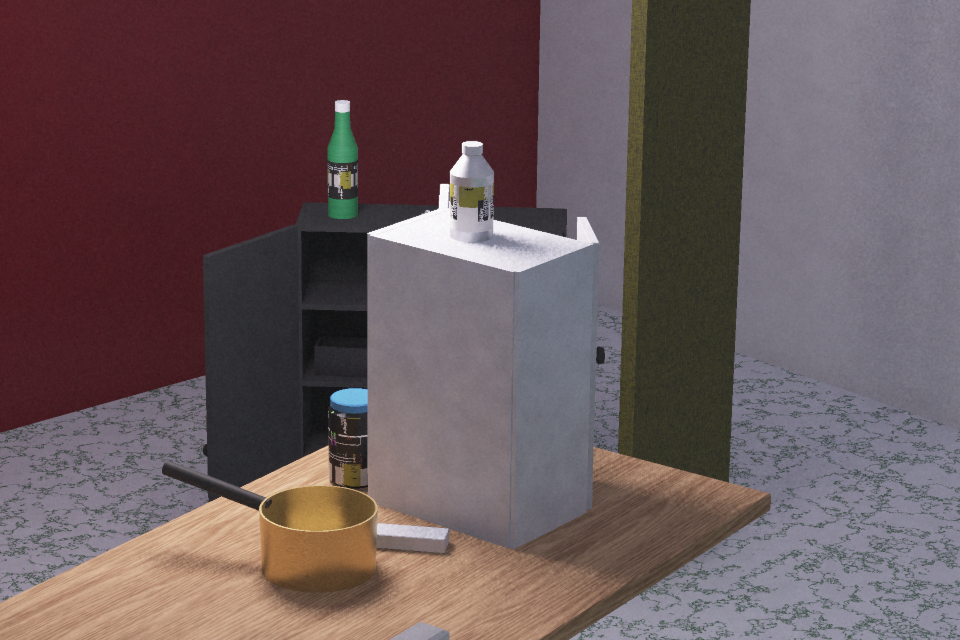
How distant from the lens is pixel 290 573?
3.787 m

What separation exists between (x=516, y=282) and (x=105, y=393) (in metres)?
2.985

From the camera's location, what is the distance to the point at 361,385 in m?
5.357

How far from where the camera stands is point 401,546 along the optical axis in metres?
3.929

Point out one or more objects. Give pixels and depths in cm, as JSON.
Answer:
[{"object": "pot", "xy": [305, 532], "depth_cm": 375.7}, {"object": "bottle", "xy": [471, 196], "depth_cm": 391.1}]

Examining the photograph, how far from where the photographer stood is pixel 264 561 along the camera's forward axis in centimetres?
382.7

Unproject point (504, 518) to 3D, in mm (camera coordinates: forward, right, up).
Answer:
(3932, 36, -292)

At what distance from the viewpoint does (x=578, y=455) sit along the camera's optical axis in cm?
402.1

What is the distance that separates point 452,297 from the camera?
153.07 inches

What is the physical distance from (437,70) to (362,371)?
1900 mm

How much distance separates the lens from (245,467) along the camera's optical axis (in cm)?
527.7

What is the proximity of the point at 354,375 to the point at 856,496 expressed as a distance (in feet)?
4.492

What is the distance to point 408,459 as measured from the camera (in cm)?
402.6

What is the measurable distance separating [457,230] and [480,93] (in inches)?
131.39

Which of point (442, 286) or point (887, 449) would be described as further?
point (887, 449)

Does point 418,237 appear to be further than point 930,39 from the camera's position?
No

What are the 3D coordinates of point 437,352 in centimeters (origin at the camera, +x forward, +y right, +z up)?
(393.4, -6.3, -4.8)

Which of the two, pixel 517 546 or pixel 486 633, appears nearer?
pixel 486 633
